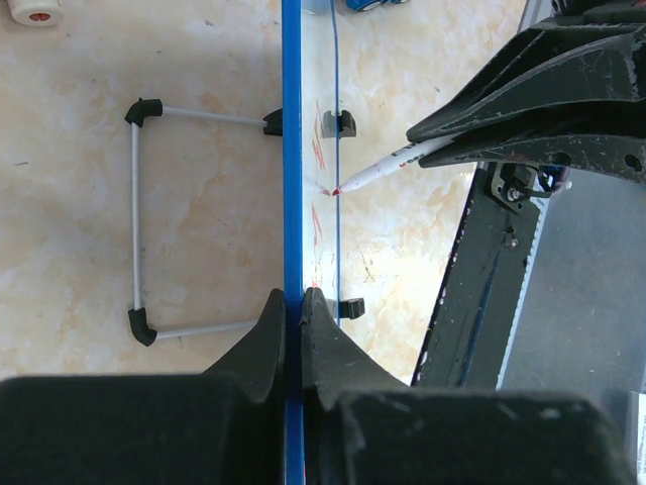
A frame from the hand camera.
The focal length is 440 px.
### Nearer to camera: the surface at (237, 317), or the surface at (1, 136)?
The surface at (1, 136)

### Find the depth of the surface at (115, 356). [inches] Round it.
About 11 in

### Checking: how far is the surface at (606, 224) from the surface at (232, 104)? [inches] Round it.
About 22 in

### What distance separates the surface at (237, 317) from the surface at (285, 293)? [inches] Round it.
About 8 in

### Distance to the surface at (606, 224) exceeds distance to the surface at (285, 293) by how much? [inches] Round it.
About 20 in

